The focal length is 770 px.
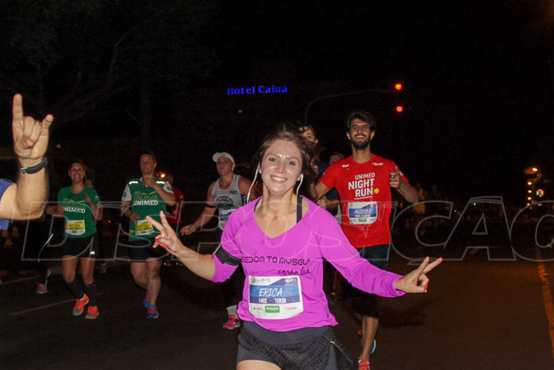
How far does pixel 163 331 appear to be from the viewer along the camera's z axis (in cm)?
954

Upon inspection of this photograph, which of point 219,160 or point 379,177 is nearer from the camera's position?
point 379,177

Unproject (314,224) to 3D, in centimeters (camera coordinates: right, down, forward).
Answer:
(20, 21, 405)

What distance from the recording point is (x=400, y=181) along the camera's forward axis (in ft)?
22.3

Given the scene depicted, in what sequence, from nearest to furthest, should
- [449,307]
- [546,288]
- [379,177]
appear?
[379,177] → [449,307] → [546,288]

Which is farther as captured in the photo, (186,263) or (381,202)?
(381,202)

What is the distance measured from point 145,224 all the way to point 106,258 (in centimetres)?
1224

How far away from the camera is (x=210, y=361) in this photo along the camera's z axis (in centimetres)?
774

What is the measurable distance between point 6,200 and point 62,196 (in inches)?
317

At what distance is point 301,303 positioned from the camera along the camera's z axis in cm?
394

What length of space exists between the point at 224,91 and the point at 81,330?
39614mm

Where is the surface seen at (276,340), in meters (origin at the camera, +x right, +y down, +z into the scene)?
(0.00, 0.79, 3.91)

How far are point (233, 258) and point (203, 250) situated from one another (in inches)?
723

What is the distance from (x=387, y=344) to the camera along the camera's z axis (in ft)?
27.3

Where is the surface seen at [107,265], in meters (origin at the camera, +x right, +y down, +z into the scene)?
(-4.28, 2.03, 19.24)

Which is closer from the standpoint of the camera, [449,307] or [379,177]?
[379,177]

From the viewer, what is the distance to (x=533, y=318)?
998cm

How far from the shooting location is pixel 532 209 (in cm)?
5889

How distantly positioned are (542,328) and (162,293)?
6317mm

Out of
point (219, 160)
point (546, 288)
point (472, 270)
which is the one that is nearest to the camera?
point (219, 160)

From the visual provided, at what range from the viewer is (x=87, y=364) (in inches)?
307

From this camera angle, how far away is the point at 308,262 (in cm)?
401

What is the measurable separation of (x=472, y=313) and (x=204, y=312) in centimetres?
371
